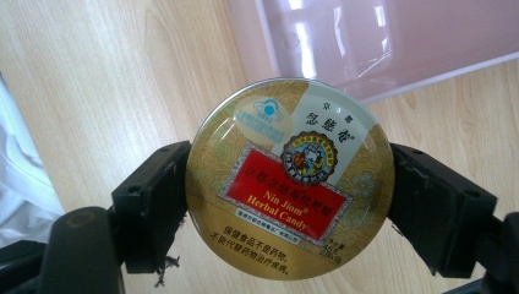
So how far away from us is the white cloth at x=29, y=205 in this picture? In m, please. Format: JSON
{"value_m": 0.284}
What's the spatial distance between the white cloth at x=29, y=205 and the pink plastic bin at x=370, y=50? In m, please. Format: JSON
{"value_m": 0.386}
